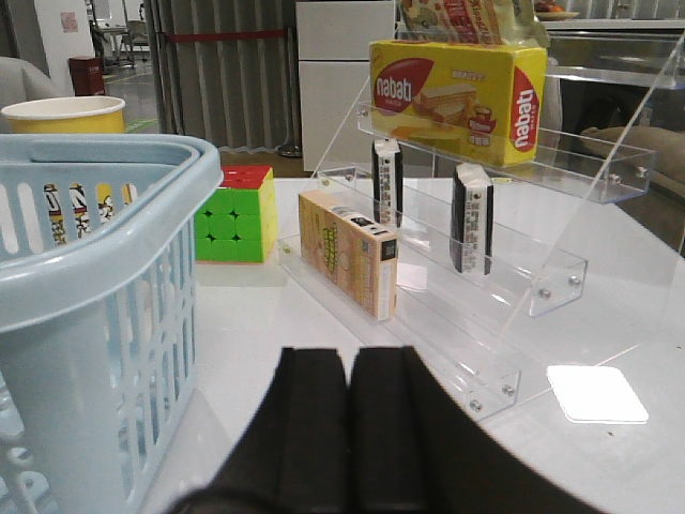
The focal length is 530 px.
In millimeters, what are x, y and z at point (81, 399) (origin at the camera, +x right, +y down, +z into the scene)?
(-110, 67, 228)

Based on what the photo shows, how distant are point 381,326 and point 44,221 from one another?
0.942 feet

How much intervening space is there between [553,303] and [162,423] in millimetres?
269

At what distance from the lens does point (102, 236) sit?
211 mm

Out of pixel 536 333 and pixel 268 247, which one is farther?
pixel 268 247

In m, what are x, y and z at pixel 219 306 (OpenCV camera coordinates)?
(-0.118, 0.062, 0.524)

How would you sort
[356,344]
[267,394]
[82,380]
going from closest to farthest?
1. [267,394]
2. [82,380]
3. [356,344]

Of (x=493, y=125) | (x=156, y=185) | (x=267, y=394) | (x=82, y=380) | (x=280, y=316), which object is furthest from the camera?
(x=280, y=316)

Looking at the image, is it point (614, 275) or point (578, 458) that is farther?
point (614, 275)

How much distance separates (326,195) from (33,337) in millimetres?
384

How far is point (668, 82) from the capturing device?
0.344 m

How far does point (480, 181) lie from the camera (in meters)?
0.387

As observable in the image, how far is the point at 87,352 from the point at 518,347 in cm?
35.2

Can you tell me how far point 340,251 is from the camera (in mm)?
513

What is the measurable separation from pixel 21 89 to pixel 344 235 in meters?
1.542

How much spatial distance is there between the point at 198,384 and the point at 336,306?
15.9 centimetres

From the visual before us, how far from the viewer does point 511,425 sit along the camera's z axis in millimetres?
371

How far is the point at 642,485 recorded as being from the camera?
32.2cm

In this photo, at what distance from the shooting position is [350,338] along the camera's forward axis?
1.544 feet

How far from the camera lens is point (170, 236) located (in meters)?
0.252

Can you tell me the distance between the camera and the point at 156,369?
307 mm

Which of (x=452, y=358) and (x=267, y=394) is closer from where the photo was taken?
(x=267, y=394)

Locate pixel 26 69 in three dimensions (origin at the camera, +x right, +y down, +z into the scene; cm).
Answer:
(-95.8, -53.7, 162.7)
